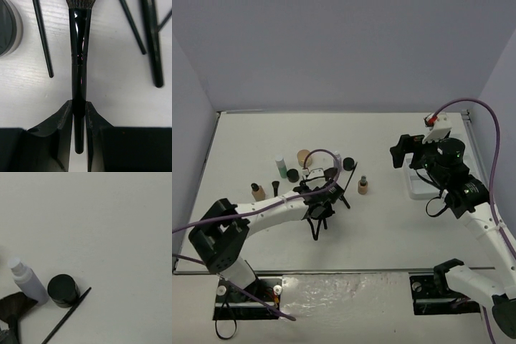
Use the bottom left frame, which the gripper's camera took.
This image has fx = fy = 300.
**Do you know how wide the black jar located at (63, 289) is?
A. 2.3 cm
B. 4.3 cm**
B.

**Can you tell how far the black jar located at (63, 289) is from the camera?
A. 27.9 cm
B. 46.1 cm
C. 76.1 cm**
B.

